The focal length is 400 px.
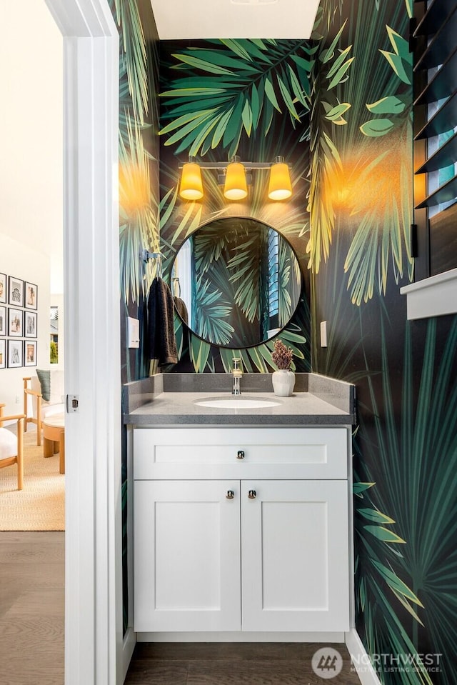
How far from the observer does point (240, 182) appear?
81.0 inches

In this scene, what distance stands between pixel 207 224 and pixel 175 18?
100cm

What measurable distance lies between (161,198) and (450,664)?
2.10 metres

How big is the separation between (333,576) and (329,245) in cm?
129

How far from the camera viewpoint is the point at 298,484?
1.40 m

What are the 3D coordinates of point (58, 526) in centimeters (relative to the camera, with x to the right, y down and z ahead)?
(-107, 116, 249)

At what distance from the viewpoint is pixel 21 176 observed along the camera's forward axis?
3500 millimetres

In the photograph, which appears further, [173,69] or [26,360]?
[26,360]

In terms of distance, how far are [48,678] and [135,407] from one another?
94cm

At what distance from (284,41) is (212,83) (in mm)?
445

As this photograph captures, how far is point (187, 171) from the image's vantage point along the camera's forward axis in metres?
2.05

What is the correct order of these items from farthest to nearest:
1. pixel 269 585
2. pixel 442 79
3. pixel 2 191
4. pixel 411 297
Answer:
pixel 2 191, pixel 269 585, pixel 411 297, pixel 442 79

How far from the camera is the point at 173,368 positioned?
2086 mm

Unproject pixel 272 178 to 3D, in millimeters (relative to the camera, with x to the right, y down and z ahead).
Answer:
(229, -853, 2070)

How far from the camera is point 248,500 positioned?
140 centimetres

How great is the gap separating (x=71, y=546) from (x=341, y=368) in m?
1.12

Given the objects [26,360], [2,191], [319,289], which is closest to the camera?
[319,289]

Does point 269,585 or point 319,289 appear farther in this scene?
point 319,289

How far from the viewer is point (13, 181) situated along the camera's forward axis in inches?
143

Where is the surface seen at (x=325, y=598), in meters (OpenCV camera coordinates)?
(0.34, 0.89, 1.38)

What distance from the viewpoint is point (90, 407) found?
122cm

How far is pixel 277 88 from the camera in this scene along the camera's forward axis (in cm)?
212
